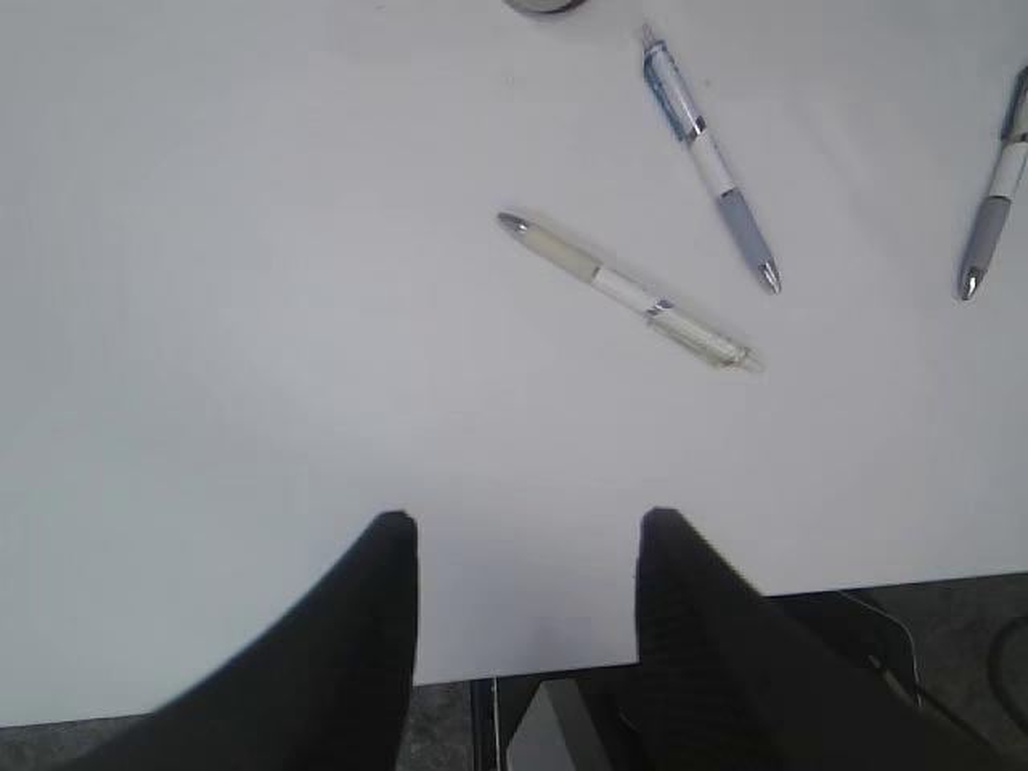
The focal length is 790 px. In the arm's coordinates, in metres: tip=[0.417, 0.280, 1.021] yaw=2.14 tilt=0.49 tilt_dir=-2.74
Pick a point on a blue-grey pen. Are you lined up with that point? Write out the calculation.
Blue-grey pen: at (662, 73)
Where the gripper would land: (473, 489)
Error right in the image ≈ 0.089 m
Error up in the image ≈ 0.203 m
Image right, in the arm's axes = (cos(yaw), sin(yaw)) = (cos(2.14), sin(2.14)) = (-0.539, 0.842)
Image up, in the arm's axes = (-sin(yaw), cos(yaw)) = (-0.842, -0.539)
Move = error right × image right + error up × image up = 0.089 × (-0.539, 0.842) + 0.203 × (-0.842, -0.539) = (-0.219, -0.034) m
Target = tip + move = (0.417, 0.280) + (-0.219, -0.034) = (0.198, 0.246) m
Distance to move = √((-0.219)² + (-0.034)²) = 0.222 m
Lined up (within 0.02 m)? 0.222 ≥ 0.02, so no
